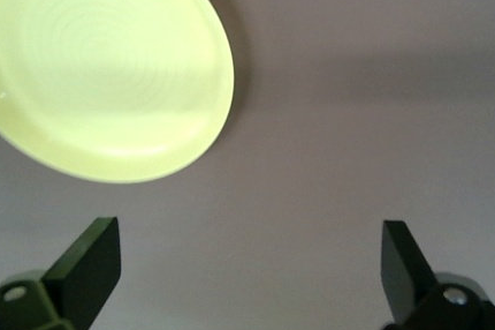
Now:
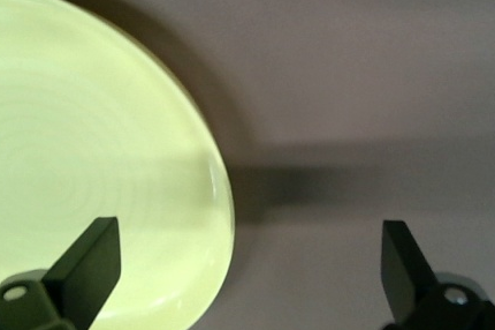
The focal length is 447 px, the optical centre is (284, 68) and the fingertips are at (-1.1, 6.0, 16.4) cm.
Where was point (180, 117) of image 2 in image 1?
[207, 29]
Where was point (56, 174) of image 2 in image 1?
[115, 56]
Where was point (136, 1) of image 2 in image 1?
out of view
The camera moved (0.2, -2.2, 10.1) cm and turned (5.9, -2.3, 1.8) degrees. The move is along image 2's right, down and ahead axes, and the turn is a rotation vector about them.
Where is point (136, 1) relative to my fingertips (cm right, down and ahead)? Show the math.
Match in image 1: out of view, so can't triangulate
Estimated depth ≈ 16.4 cm
Right of the camera = (x − centre x) × depth / focal length = (136 − 284) × 16.4 / 447 = -5.4 cm
Down from the camera = (y − centre y) × depth / focal length = (1 − 68) × 16.4 / 447 = -2.5 cm
Offset = (right, down, depth) − fingertips = (-5.4, -2.5, 16.4) − (-1.1, 6.0, 16.4) = (-4.3, -8.5, 0.0) cm
Is that point where the fingertips would close? no
